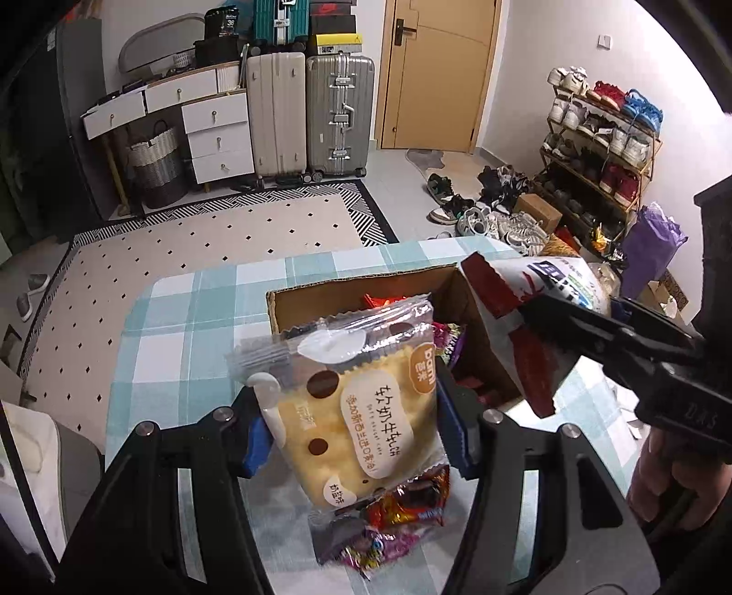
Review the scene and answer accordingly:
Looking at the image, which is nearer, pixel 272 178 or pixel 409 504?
pixel 409 504

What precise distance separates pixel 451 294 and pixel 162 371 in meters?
0.431

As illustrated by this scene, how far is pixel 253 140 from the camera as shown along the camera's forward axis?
148.3cm

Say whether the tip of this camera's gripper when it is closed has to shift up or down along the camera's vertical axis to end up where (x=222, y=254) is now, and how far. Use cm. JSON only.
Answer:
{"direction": "up", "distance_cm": 20.5}

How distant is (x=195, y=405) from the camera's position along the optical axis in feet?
1.009

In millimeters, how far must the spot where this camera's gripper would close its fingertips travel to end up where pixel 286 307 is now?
200

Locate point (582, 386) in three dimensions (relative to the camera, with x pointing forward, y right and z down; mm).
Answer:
(350, 386, 170)

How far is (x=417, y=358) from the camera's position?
0.330ft

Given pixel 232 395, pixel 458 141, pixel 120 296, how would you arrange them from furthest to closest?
pixel 458 141 > pixel 120 296 > pixel 232 395

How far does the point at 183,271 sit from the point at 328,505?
4.676ft

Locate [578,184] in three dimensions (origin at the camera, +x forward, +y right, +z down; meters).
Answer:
(1.440, 1.553, -0.736)

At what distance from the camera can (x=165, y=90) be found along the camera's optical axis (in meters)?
1.032

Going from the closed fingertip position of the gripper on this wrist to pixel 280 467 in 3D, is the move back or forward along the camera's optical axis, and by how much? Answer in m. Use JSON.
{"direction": "forward", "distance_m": 0.141}

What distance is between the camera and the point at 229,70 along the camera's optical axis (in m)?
1.125

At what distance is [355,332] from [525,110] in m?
3.002

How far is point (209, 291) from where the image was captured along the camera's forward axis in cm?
44.4

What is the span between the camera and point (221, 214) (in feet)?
5.091

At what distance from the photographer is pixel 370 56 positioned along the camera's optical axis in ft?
5.896

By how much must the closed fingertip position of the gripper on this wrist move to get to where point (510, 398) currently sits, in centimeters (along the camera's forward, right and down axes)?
(12.0, 16.1, 8.2)

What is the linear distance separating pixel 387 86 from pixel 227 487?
2.759 metres

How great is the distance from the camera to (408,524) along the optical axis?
21.1 cm

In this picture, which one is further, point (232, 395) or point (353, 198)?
point (353, 198)

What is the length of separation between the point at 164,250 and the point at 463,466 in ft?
5.565

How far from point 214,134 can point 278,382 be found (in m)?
1.836

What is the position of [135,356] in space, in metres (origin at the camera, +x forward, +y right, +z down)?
(0.338, -0.362, 0.111)

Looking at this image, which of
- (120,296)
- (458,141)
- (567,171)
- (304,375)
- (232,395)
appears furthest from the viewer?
(458,141)
